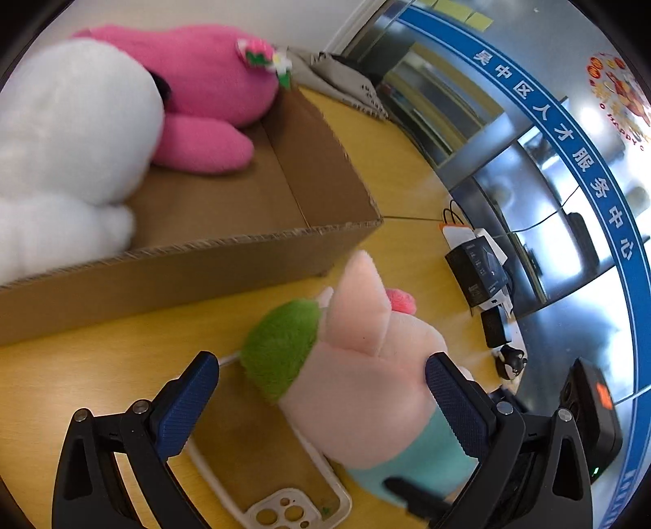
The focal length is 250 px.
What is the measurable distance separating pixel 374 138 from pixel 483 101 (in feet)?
1.246

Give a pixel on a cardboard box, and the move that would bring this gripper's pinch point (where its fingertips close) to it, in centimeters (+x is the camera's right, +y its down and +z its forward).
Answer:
(228, 260), offset (-4.6, -4.5, -1.3)

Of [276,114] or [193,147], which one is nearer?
[193,147]

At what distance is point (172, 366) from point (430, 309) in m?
0.287

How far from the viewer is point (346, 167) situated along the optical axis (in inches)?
7.25

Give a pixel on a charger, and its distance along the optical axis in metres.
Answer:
(480, 272), 0.336 metres

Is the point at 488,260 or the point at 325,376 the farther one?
the point at 488,260

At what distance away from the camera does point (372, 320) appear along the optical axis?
0.113 m

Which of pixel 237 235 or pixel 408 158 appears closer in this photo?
pixel 237 235

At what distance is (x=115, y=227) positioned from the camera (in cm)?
10.8

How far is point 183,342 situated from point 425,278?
0.295m

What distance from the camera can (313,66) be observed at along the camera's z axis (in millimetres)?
445

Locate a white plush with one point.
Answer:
[69, 134]

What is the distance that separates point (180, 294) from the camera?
132 millimetres

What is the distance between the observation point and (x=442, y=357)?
0.099 metres

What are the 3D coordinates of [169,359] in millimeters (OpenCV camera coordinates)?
(-96, 50, 133)

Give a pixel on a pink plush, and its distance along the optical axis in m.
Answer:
(203,81), 0.146 m

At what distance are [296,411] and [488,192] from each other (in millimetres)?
687

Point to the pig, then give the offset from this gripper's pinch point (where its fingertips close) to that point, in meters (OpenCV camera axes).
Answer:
[366, 366], offset (0.022, 0.007, -0.015)

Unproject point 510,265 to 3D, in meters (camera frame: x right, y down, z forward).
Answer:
(0.498, -0.041, 0.523)

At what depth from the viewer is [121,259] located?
0.072 meters

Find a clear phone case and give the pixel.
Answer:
(293, 508)

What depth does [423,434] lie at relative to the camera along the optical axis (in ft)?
0.343
